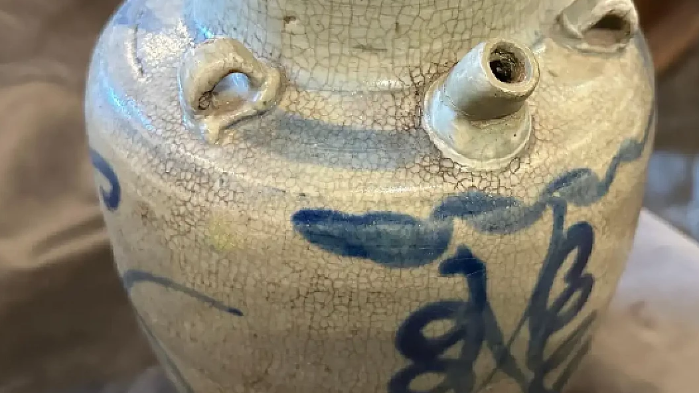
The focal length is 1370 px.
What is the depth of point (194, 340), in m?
0.49
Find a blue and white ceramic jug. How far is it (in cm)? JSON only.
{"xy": [372, 140], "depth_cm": 44.9}
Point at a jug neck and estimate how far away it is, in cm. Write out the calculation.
Location: (367, 12)
Edges: (194, 18), (535, 10)
Apparent size = √((535 - 194)² + (18 - 10)²) = 341 px
Actual size ≈ 11.5 cm
Depth = focal length · actual size / apparent size = 1370 · 11.5 / 341 = 46.2 cm
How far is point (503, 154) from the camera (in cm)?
45.0
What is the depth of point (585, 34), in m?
0.49
